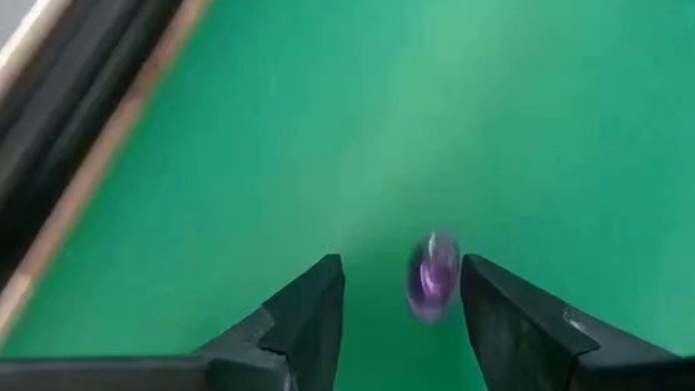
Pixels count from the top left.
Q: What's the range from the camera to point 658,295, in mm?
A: ~107 mm
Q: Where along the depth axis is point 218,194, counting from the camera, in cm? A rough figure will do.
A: ~12 cm
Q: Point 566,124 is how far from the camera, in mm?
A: ~121 mm
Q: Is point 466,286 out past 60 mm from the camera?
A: yes
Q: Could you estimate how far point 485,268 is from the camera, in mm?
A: ~93 mm
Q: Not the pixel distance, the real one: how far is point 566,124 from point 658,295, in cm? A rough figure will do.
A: ~5 cm
